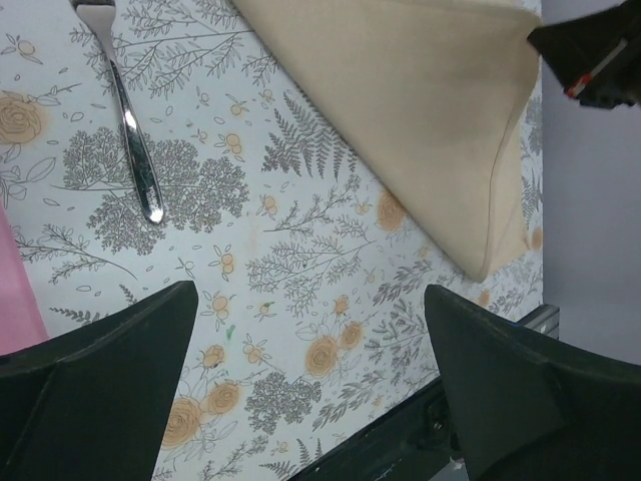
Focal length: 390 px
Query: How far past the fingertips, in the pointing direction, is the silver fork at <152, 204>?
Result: The silver fork at <152, 204> is 11.8 cm ahead.
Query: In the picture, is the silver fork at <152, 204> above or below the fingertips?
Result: In the picture, the silver fork at <152, 204> is above the fingertips.
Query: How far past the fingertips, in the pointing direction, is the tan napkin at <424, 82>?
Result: The tan napkin at <424, 82> is 33.0 cm ahead.
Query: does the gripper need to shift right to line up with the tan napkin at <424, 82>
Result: Yes.
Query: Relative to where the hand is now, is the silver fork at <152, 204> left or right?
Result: It's left for the silver fork at <152, 204>.
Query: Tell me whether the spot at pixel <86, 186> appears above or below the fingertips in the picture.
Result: In the picture, the spot at pixel <86, 186> is above the fingertips.
